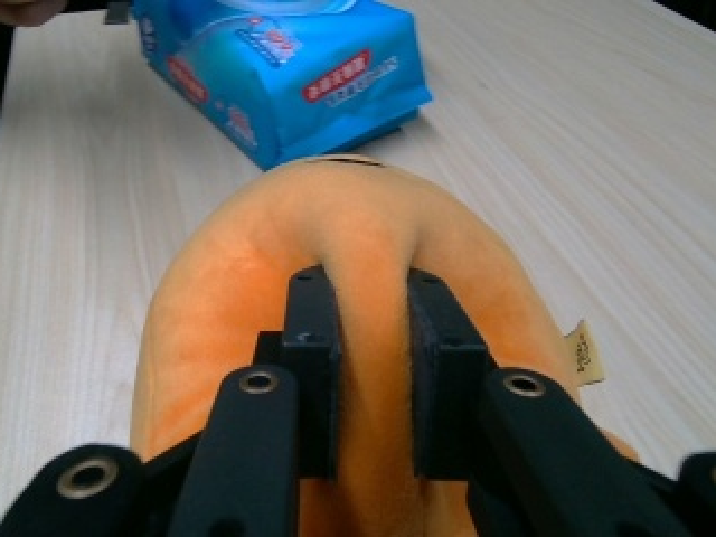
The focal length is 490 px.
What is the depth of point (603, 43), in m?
0.421
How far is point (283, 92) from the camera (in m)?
0.252
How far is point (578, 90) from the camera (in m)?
0.366
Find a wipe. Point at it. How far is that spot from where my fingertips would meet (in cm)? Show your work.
Where the fingertips would meet: at (353, 297), depth: about 11.2 cm
Wipe: at (296, 72), depth: about 25.4 cm
Forward = object depth - fingertip depth = 25.4 - 11.2 = 14.2 cm
Right of the fingertips: about -1.9 cm
Down from the fingertips: about -10.9 cm
Total distance = sqrt(forward^2 + right^2 + down^2) = sqrt(14.2^2 + (-1.9)^2 + (-10.9)^2) = 18.0 cm
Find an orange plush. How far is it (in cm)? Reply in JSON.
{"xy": [341, 213], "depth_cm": 9.8}
